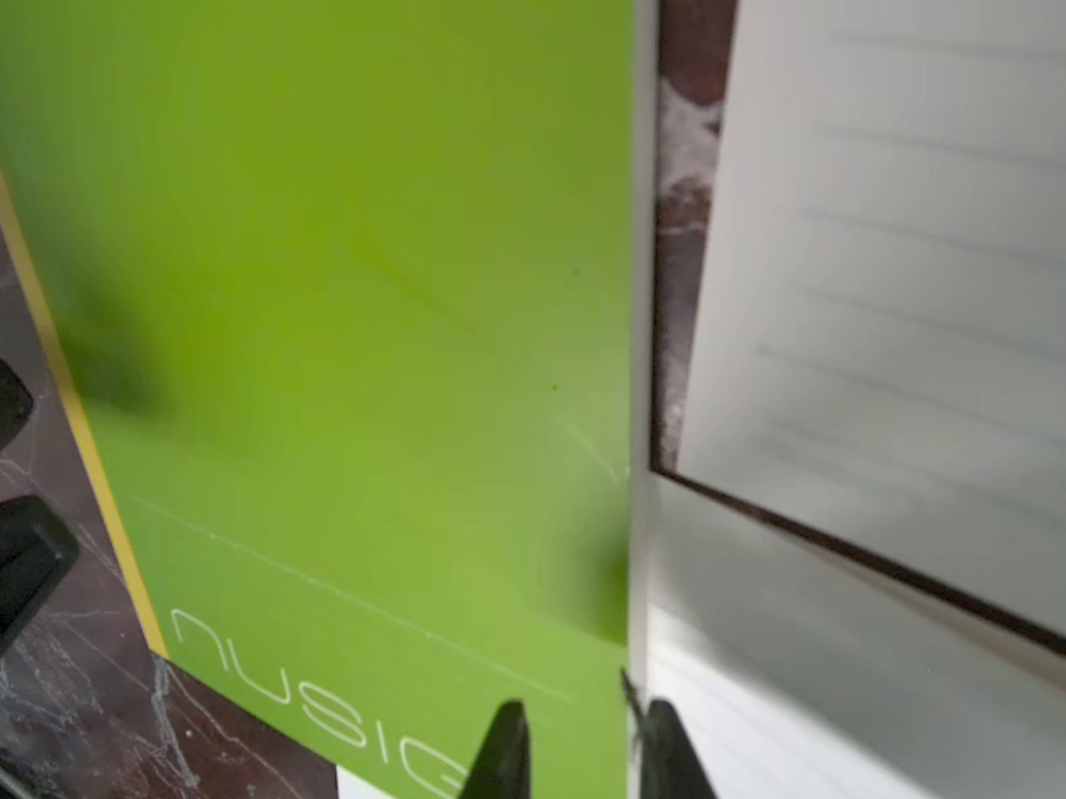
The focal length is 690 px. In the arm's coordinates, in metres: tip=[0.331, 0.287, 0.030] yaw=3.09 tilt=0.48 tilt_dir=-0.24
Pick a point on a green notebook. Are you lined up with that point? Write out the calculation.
Green notebook: at (306, 160)
Spot straight below the gripper: (634, 648)
Gap right in the picture ≈ -0.055 m
Gap up in the picture ≈ 0.067 m
Picture right, in the arm's axes = (cos(yaw), sin(yaw)) = (cos(3.09), sin(3.09)) = (-0.999, 0.052)
Picture up, in the arm's axes = (-sin(yaw), cos(yaw)) = (-0.052, -0.999)
Move = gap right * picture right + gap up * picture up = -0.055 * (-0.999, 0.052) + 0.067 * (-0.052, -0.999) = (0.051, -0.070) m
New position = tip + move = (0.331, 0.287) + (0.051, -0.070) = (0.382, 0.217) m
Distance to move = sqrt(0.051^2 + (-0.070)^2) = 0.087 m
Lined up (within 0.02 m)? 0.087 >= 0.02, so no
